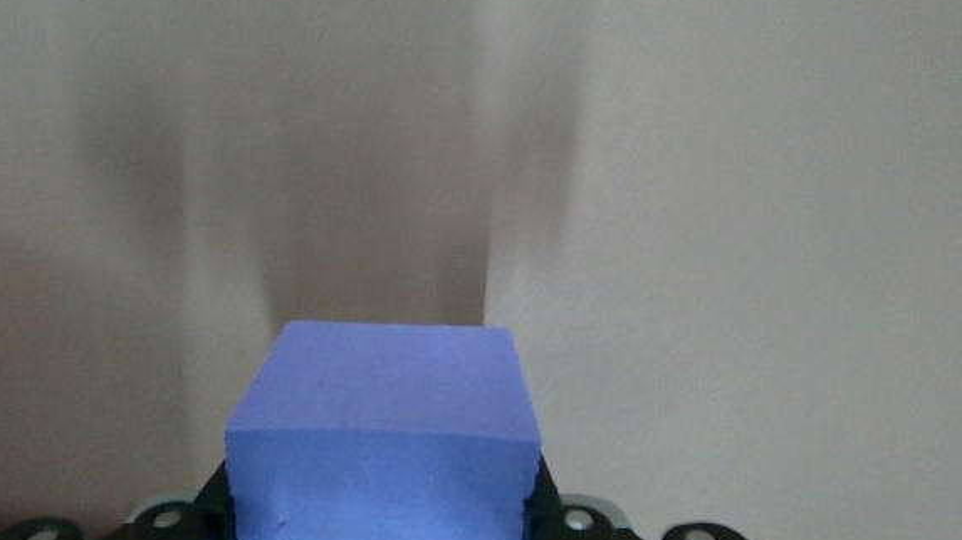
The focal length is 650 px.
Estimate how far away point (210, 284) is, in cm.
20.2
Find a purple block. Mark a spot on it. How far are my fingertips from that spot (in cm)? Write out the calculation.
Where the fingertips would meet: at (389, 482), depth ~ 16.4 cm
Purple block: at (385, 440), depth ~ 11.9 cm
Forward = object depth - fingertip depth = 11.9 - 16.4 = -4.5 cm
Right of the fingertips ~ 0.2 cm
Down from the fingertips ~ -2.5 cm
Distance = sqrt(forward**2 + right**2 + down**2) = sqrt((-4.5)**2 + 0.2**2 + (-2.5)**2) = 5.2 cm
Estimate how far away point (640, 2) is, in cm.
18.2
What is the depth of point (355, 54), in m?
0.18
